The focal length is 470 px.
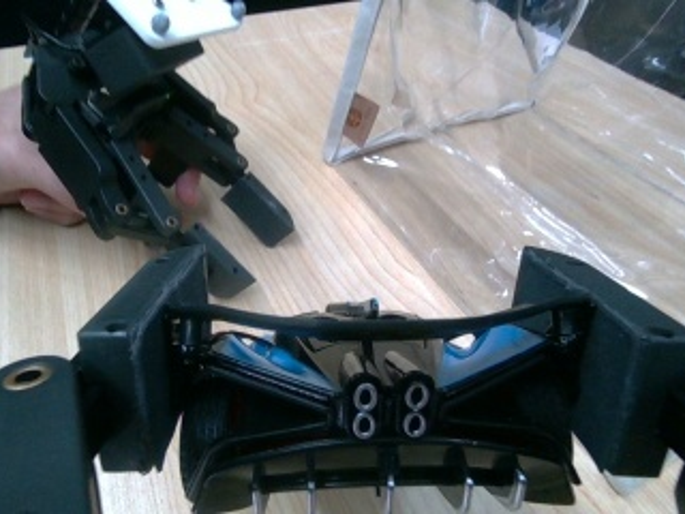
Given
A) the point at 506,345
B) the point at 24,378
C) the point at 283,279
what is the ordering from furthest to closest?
the point at 283,279, the point at 506,345, the point at 24,378

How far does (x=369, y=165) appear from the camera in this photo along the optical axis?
0.332 metres

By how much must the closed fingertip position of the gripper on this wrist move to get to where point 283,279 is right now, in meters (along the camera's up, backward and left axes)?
(-0.004, -0.140, 0.034)

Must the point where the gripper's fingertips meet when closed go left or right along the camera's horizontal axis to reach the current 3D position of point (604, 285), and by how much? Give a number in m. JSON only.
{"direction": "right", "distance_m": 0.046}

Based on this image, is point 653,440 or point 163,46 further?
point 163,46

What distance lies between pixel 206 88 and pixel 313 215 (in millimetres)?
193

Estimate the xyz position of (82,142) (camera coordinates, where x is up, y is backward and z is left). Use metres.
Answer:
(0.049, -0.189, 0.110)

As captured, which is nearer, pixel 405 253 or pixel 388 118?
pixel 405 253

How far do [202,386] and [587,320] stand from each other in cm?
7.0

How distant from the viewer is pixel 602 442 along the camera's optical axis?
0.261ft

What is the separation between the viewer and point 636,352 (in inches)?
2.85

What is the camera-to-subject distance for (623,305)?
0.081 m

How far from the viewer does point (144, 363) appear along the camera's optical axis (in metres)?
0.069

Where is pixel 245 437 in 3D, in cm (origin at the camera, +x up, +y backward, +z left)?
(-3.0, -7.5, 1.6)

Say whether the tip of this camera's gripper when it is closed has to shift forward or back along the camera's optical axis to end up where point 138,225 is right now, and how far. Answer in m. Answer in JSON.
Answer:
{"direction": "forward", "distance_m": 0.085}

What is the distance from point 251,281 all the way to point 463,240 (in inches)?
5.19

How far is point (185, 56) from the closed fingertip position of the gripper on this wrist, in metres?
0.144

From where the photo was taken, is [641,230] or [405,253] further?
[641,230]

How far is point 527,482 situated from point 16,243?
0.938 feet

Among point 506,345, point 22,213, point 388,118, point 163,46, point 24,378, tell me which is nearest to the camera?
point 24,378

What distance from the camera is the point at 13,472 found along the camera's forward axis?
0.154 feet

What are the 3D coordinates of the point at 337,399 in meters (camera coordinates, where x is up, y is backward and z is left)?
(-0.023, -0.076, 0.001)

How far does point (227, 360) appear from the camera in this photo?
0.268 ft

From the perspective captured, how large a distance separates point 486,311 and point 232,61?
0.349 metres

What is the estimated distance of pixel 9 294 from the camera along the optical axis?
0.755ft

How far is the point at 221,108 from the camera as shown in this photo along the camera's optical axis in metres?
0.380

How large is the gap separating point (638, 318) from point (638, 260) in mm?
238
